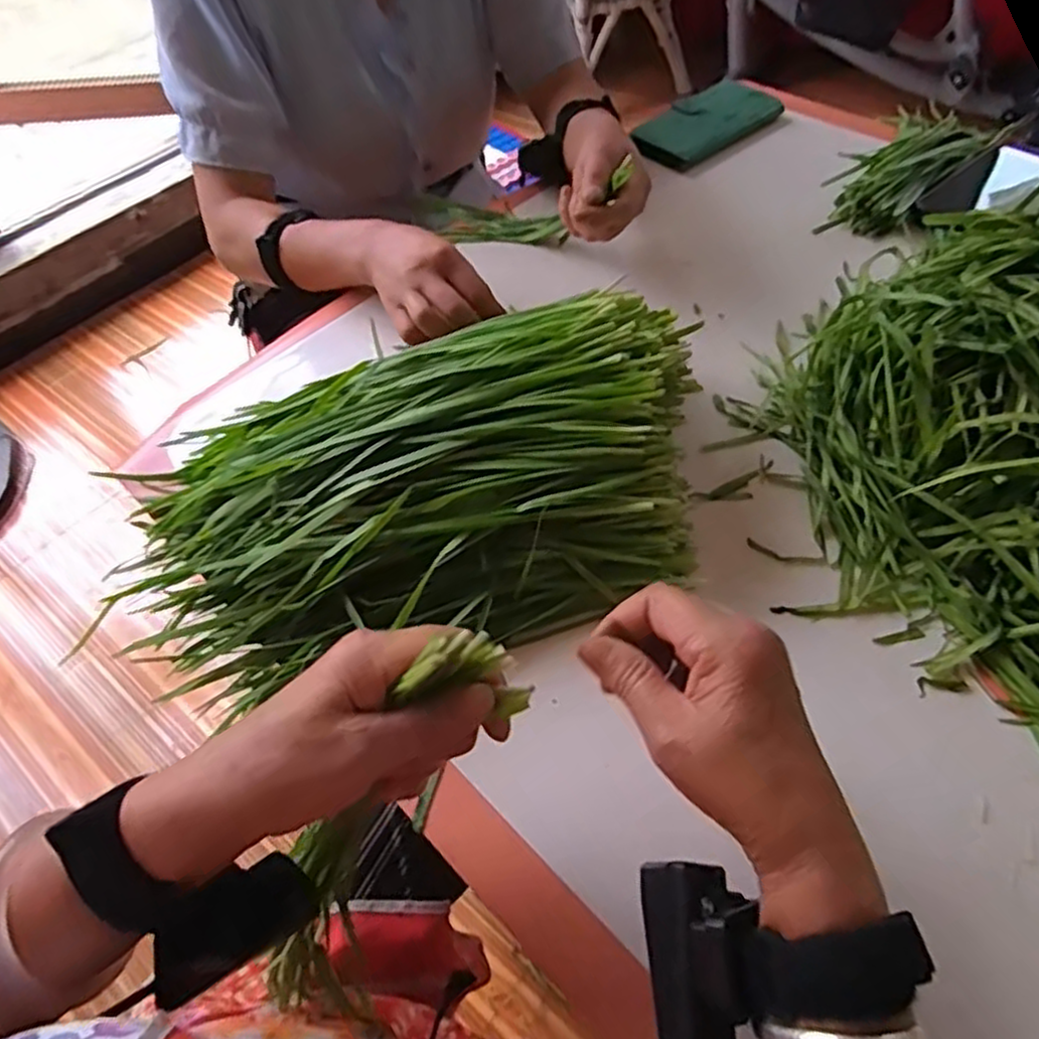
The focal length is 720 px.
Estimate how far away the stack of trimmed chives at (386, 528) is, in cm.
43.9
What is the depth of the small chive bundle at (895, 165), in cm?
66.9
